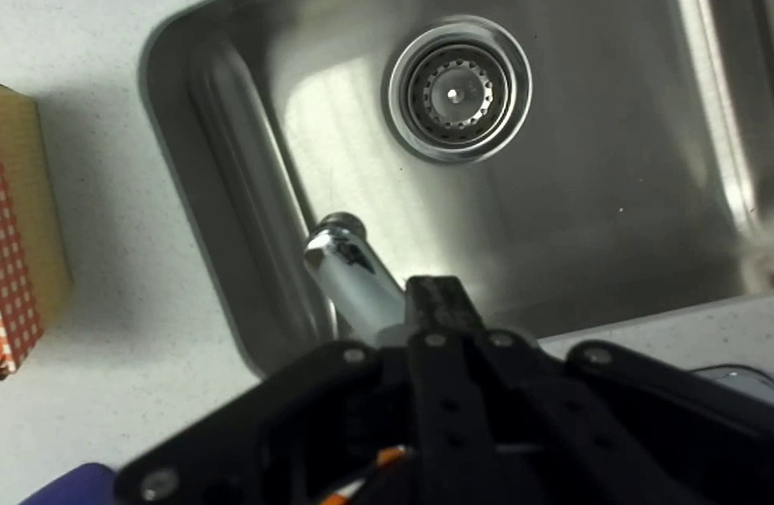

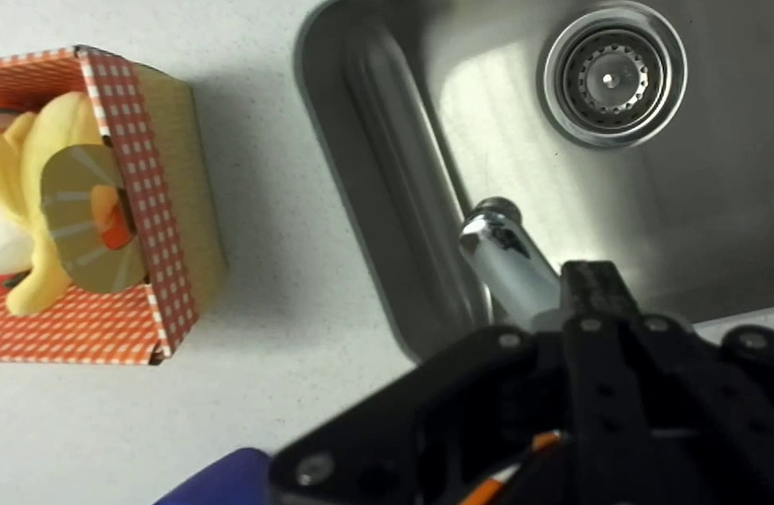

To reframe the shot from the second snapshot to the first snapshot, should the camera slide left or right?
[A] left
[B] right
B
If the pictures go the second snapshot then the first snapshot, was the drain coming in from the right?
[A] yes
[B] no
A
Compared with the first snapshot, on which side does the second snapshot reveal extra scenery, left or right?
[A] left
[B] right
A
